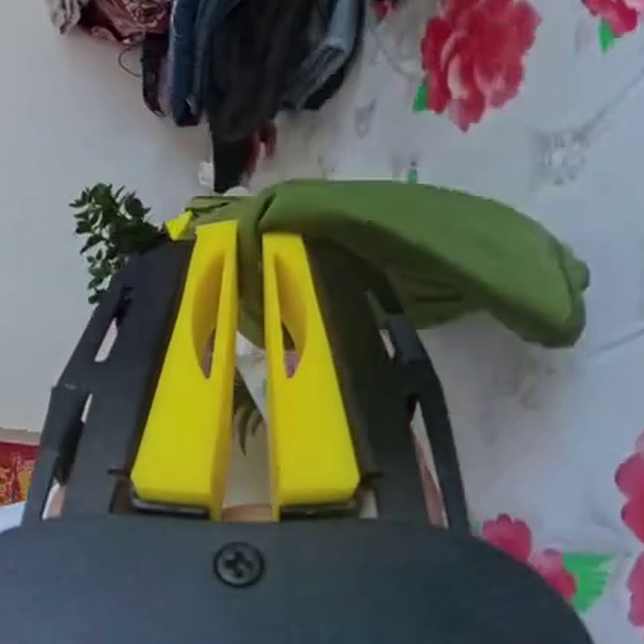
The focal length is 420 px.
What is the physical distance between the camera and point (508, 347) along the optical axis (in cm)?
28.4

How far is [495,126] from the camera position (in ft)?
0.909

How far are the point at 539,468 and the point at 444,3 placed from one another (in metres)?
0.359

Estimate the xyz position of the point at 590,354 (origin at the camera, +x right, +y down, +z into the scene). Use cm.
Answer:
(15.2, 2.4, 22.5)

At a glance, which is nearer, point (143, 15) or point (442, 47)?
point (442, 47)

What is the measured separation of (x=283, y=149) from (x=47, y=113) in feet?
3.157

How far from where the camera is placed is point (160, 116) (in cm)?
121.5

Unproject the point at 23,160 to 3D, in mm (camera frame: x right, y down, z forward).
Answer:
(-971, -507, 1089)

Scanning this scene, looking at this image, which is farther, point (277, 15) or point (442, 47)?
point (277, 15)

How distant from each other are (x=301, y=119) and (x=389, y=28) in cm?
27.5

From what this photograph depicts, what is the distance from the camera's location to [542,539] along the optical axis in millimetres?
243

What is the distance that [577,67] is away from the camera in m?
0.204

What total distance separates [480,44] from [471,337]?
218 mm

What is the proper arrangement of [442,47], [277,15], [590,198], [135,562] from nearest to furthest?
1. [135,562]
2. [590,198]
3. [442,47]
4. [277,15]

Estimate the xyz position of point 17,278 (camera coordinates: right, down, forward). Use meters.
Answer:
(-1.027, -0.110, 1.199)

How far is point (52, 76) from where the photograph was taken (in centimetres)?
103.6

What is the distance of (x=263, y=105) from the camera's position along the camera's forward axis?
563mm

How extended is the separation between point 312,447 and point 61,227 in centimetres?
146.3

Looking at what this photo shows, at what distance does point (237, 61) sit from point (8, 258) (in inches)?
47.11

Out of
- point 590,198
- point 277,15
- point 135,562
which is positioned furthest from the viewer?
point 277,15

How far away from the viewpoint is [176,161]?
129.2 centimetres

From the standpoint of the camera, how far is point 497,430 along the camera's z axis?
11.43 inches

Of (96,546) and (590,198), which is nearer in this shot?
(96,546)
